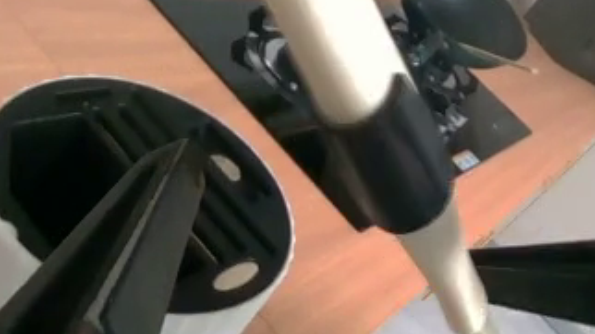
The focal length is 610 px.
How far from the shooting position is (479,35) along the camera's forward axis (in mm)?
1129

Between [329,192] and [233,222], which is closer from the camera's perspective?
[233,222]

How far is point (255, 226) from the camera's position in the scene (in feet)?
0.995

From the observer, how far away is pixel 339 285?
0.632m

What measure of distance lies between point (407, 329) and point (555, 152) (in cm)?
84.6

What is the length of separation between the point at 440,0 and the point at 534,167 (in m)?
0.374

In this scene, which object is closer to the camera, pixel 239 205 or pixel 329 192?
pixel 239 205

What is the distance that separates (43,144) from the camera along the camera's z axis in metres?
0.285

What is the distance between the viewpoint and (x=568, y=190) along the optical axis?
192.9cm

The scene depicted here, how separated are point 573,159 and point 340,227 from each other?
819mm

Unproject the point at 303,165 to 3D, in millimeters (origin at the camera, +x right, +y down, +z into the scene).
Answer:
(10, -2, 739)

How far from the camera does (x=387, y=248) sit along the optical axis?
721mm

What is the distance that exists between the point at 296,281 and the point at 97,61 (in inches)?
12.53

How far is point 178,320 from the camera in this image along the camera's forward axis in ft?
0.800

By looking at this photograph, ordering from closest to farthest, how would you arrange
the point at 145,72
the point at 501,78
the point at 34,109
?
the point at 34,109 < the point at 145,72 < the point at 501,78

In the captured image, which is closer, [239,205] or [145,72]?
[239,205]

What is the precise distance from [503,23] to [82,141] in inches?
40.15

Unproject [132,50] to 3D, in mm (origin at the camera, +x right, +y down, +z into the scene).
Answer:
(-188, -134, 736)

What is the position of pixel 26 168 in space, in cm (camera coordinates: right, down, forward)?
(-11.6, 0.1, 27.9)

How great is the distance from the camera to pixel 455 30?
1.142 m

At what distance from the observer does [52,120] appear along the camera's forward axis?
0.286m

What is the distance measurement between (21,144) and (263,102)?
509mm

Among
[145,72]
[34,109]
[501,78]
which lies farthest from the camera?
[501,78]
